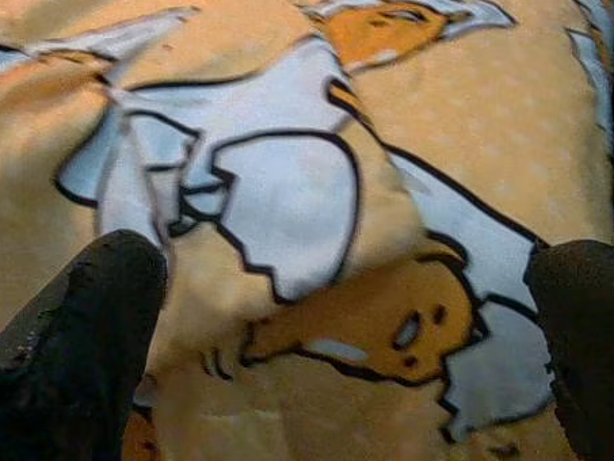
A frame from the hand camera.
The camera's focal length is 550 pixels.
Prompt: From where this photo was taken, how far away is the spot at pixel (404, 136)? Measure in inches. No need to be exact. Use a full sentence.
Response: Measured from the camera, the spot at pixel (404, 136) is 14in away.

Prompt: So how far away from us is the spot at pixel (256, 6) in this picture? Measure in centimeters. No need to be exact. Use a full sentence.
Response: The distance between the lens and the spot at pixel (256, 6) is 44cm.

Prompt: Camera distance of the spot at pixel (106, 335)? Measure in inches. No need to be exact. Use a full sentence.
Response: Looking through the camera, the spot at pixel (106, 335) is about 3in away.

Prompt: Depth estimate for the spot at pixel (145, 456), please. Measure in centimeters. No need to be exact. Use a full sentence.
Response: The range from the camera to the spot at pixel (145, 456) is 52cm.

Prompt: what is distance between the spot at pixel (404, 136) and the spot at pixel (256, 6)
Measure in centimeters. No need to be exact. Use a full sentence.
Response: The vector from the spot at pixel (404, 136) to the spot at pixel (256, 6) has a length of 18cm.

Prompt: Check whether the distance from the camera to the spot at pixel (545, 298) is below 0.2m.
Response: yes

